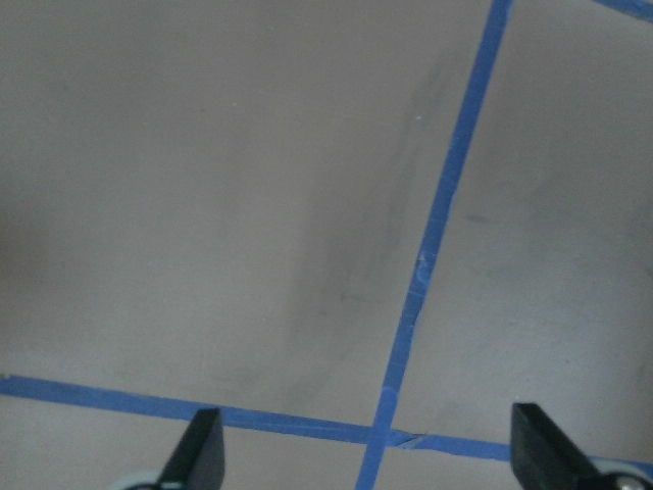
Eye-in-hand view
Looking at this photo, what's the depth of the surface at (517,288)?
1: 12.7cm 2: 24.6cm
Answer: 2: 24.6cm
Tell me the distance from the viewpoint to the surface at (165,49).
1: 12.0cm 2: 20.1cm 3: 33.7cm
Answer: 2: 20.1cm
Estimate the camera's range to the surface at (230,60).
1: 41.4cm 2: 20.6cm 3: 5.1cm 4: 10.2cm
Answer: 2: 20.6cm
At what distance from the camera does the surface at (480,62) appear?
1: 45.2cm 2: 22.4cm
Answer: 2: 22.4cm
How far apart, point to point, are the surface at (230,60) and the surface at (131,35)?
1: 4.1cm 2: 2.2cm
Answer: 1: 4.1cm
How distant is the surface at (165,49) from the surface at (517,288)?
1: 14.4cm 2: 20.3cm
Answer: 2: 20.3cm
